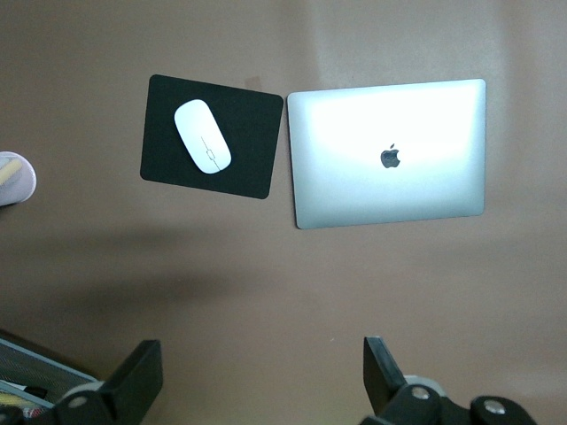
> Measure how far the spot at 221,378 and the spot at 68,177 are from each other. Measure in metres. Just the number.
0.423
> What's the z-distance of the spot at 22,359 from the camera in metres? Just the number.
0.544
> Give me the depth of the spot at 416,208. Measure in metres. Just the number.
0.549
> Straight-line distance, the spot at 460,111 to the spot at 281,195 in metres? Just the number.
0.305
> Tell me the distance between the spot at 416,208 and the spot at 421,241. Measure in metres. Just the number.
0.056
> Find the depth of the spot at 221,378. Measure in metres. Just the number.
0.602
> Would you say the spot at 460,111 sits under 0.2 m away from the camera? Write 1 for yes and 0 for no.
0
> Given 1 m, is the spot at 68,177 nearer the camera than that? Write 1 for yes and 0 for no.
1
